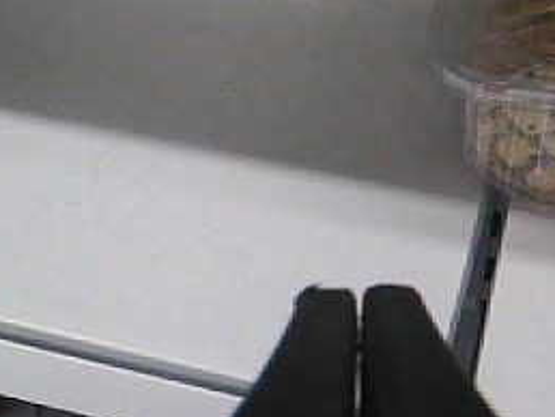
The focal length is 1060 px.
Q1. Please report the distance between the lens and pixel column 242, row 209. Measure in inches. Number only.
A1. 21.4

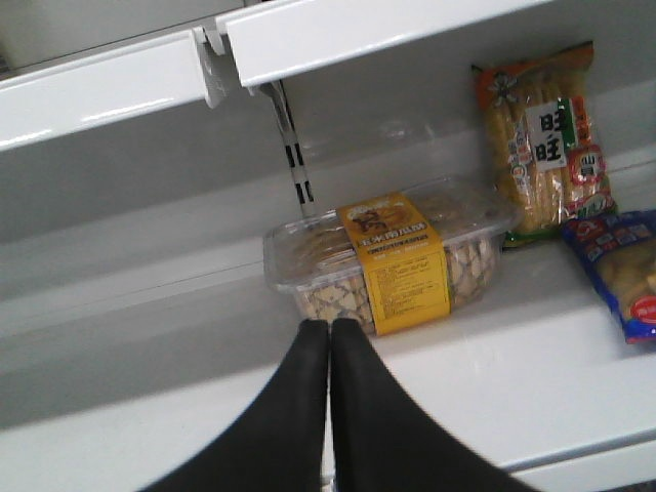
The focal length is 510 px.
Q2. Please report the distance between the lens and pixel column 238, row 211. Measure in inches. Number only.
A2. 25.4

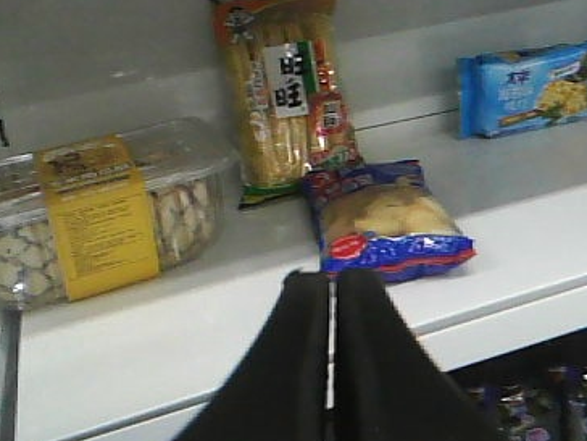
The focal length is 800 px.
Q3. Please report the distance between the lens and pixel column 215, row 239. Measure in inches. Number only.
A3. 27.5

